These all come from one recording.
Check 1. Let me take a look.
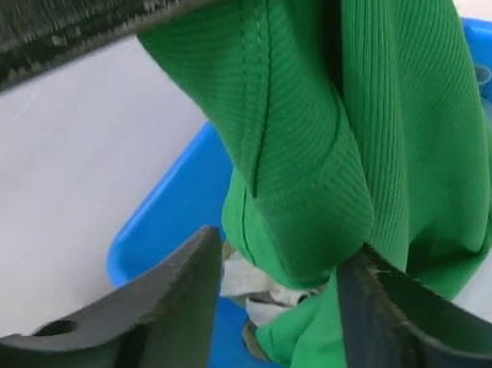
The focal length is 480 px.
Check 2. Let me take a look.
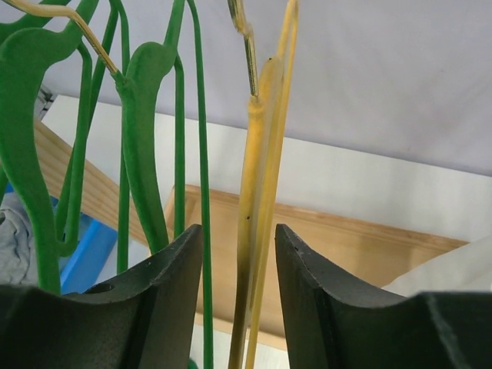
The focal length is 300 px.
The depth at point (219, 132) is 70.4 cm.
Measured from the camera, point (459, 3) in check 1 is 59.7 cm away.
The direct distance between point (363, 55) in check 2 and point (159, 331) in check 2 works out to 48.1 cm.
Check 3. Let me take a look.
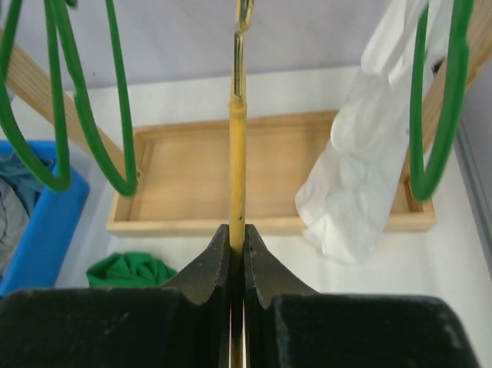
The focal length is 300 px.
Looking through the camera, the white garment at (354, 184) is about 35.2 cm away.
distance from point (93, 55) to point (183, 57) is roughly 22.3 cm
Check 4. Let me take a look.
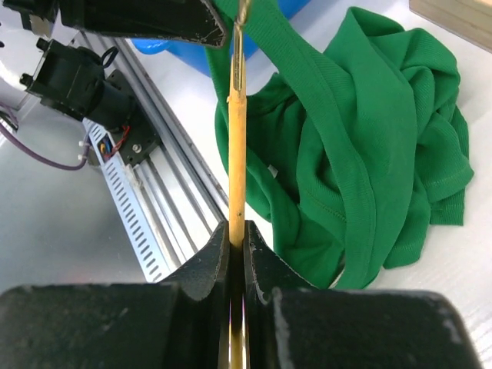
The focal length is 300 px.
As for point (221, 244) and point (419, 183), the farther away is point (419, 183).
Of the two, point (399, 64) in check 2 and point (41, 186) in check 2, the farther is point (399, 64) in check 2.
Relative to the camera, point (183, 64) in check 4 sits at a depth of 46.6 cm.
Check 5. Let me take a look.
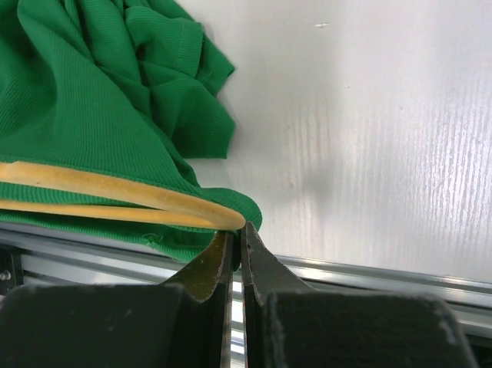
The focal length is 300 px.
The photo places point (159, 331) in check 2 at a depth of 6.9 cm.
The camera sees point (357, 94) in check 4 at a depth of 23.8 cm.
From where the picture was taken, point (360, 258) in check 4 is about 25.1 cm away.
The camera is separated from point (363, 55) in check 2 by 44.4 cm.
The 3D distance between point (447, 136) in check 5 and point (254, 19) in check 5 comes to 16.0 cm.
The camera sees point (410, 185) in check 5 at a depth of 20.3 cm.
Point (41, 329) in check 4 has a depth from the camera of 3.1 cm.
